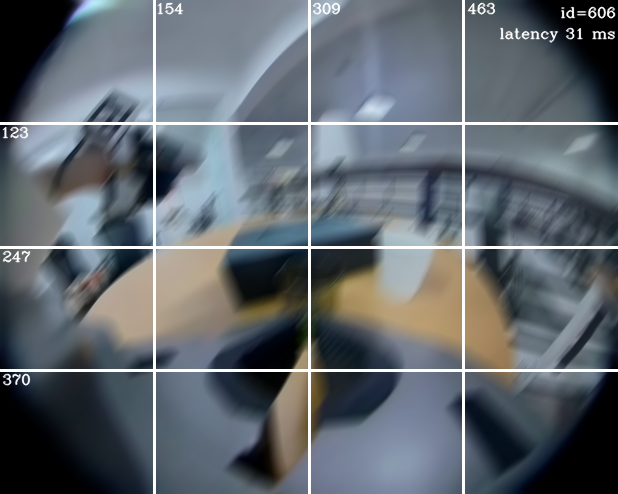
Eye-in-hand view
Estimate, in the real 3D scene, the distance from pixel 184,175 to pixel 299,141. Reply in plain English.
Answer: Approximately 3.65 m.
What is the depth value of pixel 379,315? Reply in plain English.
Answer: The camera is 0.13 m from pixel 379,315.
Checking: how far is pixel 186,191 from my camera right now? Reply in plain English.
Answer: 3.33 m from the camera.
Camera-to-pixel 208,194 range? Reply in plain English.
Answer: I'd estimate 3.74 m.
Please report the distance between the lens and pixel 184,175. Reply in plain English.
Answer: Somewhere near 3.15 m.
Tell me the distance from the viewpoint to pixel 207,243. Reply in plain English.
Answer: The depth is 0.45 m.
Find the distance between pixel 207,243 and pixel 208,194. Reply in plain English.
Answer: My estimate is 4.48 m.
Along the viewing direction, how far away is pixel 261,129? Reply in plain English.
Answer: That's 3.59 m.
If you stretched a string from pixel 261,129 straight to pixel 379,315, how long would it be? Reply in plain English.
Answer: ~5.15 m
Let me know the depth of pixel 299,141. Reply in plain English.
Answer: That's 4.20 m.
